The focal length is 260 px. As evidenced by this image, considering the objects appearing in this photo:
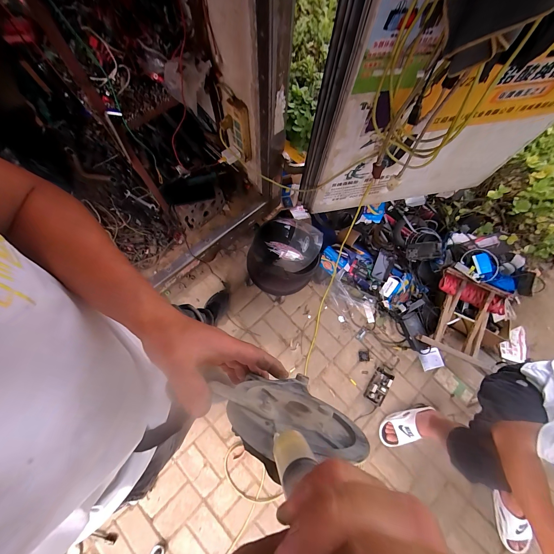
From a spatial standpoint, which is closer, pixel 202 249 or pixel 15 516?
pixel 15 516

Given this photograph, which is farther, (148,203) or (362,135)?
(148,203)

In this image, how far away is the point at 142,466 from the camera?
14.93 inches

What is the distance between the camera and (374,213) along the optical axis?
4.236 ft

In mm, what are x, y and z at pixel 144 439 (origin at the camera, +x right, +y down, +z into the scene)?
(-197, 242, 386)

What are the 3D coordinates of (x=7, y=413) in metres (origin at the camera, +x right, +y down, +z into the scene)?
(-0.181, 0.091, 0.174)

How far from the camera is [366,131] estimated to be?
0.740 m

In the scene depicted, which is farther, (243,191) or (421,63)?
(243,191)

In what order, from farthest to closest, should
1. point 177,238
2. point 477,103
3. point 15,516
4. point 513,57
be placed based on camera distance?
point 177,238 → point 477,103 → point 513,57 → point 15,516

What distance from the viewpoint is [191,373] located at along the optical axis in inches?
8.18

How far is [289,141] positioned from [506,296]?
123.1 cm

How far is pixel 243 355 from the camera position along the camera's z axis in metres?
0.262

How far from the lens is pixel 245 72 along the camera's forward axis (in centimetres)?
75.3

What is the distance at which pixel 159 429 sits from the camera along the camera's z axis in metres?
0.415

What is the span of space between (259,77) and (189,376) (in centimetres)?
83.0

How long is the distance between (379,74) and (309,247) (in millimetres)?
572

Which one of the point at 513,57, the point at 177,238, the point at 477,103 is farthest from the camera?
the point at 177,238

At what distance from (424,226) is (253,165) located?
859 mm

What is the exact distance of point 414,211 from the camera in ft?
4.329

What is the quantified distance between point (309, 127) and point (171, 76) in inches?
24.46

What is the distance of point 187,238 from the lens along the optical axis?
3.652ft

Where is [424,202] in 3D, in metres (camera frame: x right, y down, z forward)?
(0.736, -0.372, 1.290)

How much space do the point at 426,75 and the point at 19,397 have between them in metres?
0.742
